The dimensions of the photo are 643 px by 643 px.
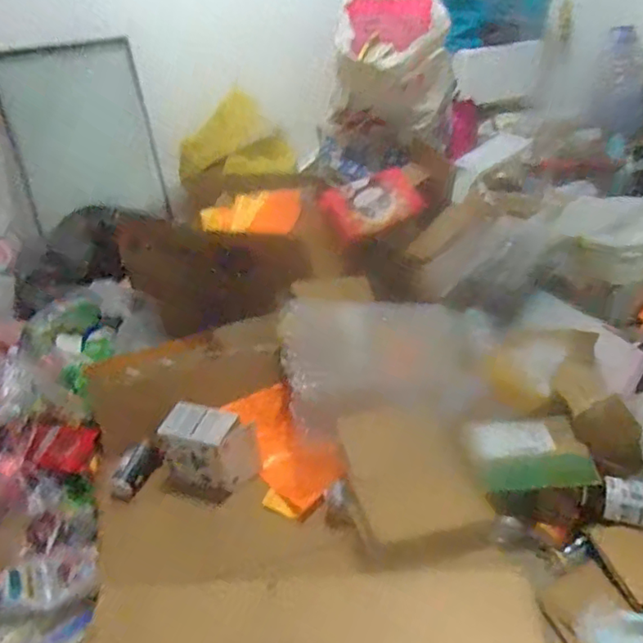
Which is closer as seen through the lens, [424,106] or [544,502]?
[544,502]

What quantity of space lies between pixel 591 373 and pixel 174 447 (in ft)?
2.705

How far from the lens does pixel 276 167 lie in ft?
7.132

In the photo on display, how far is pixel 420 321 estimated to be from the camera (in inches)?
52.33

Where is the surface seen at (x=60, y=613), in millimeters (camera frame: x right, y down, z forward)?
(-420, 470, 938)

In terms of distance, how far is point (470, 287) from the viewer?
142.6cm

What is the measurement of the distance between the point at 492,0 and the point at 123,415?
7.433 feet

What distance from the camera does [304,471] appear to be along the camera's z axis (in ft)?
3.769

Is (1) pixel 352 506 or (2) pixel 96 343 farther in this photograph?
(2) pixel 96 343

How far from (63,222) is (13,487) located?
41.72 inches

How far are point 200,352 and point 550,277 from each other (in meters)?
0.873

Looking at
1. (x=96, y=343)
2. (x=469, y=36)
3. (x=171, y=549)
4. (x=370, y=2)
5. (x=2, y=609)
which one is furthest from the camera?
(x=469, y=36)

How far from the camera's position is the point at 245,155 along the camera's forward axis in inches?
79.92

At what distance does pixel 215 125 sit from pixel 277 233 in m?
0.726

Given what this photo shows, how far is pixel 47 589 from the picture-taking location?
3.042ft

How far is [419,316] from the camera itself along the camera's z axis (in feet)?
4.401

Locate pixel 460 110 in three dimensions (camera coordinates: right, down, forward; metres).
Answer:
(0.549, -0.834, 2.255)

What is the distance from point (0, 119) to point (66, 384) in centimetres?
129.8

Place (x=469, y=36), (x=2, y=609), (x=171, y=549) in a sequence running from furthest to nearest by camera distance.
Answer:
1. (x=469, y=36)
2. (x=171, y=549)
3. (x=2, y=609)

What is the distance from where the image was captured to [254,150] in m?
2.065

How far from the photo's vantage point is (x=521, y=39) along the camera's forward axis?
2498 millimetres

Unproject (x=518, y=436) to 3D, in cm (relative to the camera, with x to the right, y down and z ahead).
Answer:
(36.9, 21.6, 107.7)

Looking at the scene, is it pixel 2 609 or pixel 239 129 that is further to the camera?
pixel 239 129
